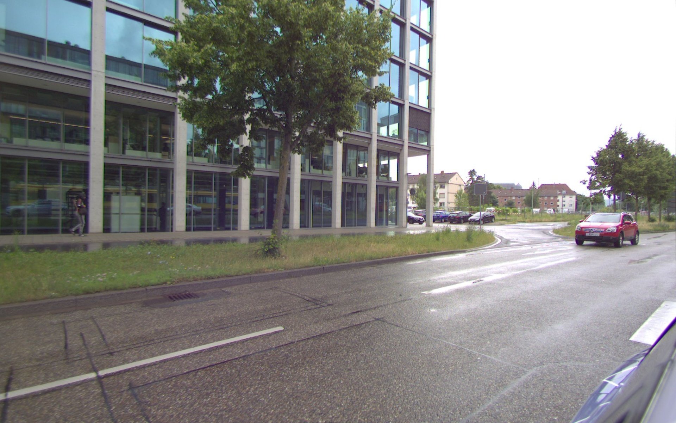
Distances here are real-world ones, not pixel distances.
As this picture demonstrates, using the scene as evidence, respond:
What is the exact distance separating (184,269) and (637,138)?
4386 centimetres

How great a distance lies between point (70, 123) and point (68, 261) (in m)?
12.2

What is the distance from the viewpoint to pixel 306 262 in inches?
350

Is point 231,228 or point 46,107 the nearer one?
point 46,107

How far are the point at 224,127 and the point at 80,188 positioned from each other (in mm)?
10969

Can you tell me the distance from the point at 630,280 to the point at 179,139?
1901 centimetres

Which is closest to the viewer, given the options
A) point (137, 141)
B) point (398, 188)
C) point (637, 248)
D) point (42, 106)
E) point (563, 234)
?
point (637, 248)

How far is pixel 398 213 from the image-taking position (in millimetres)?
33428

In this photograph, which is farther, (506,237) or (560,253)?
(506,237)

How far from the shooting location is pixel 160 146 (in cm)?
2130

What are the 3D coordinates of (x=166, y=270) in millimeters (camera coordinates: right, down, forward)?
(-3474, 1262, 7249)

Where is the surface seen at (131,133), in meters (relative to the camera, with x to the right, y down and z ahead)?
(-16.17, -5.72, 27.92)

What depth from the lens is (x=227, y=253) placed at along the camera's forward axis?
35.5 feet

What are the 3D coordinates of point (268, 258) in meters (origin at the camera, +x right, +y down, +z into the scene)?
(-1.77, 1.32, 9.47)

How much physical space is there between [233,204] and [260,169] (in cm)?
299

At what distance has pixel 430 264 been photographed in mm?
9760

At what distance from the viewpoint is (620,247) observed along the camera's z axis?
15.3 metres

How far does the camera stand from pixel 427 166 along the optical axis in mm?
33680

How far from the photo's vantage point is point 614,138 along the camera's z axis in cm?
3604

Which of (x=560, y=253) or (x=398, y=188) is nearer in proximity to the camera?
(x=560, y=253)

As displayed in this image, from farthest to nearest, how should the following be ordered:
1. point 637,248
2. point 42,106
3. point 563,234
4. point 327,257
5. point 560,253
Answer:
point 563,234, point 42,106, point 637,248, point 560,253, point 327,257

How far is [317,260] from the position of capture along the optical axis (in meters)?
9.21

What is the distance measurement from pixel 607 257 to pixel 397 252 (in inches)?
279
